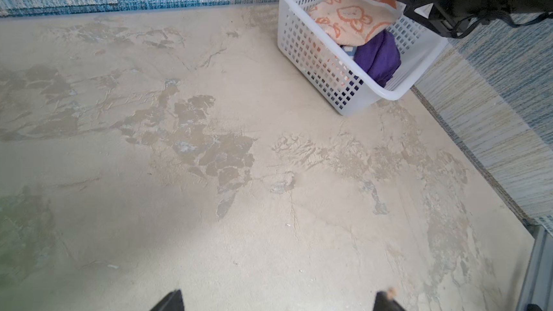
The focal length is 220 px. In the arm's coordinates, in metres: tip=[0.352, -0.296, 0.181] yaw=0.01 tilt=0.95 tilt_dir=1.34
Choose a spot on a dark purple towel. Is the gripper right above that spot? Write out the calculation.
Dark purple towel: pixel (378, 55)
Going straight down, the gripper lands at: (228, 274)
Error right in the picture ≈ 0.235 m
Error up in the picture ≈ 0.334 m
Picture right, in the arm's axes = (cos(yaw), sin(yaw)) = (cos(0.01), sin(0.01)) = (1.000, 0.010)
Picture up, in the arm's axes = (-sin(yaw), cos(yaw)) = (-0.010, 1.000)
Move = error right · picture right + error up · picture up = 0.235 · (1.000, 0.010) + 0.334 · (-0.010, 1.000) = (0.232, 0.336) m
Target = tip + move = (0.352, -0.296) + (0.232, 0.336) = (0.584, 0.040) m
Distance to move = √(0.232² + 0.336²) = 0.408 m
Lined up (within 0.02 m)? 0.408 ≥ 0.02, so no
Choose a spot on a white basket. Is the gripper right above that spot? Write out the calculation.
White basket: pixel (343, 82)
Going straight down, the gripper lands at: (228, 274)
Error right in the picture ≈ 0.152 m
Error up in the picture ≈ 0.253 m
Picture right, in the arm's axes = (cos(yaw), sin(yaw)) = (cos(0.01), sin(0.01)) = (1.000, 0.010)
Picture up, in the arm's axes = (-sin(yaw), cos(yaw)) = (-0.010, 1.000)
Move = error right · picture right + error up · picture up = 0.152 · (1.000, 0.010) + 0.253 · (-0.010, 1.000) = (0.149, 0.255) m
Target = tip + move = (0.352, -0.296) + (0.149, 0.255) = (0.501, -0.041) m
Distance to move = √(0.149² + 0.255²) = 0.295 m
Lined up (within 0.02 m)? 0.295 ≥ 0.02, so no
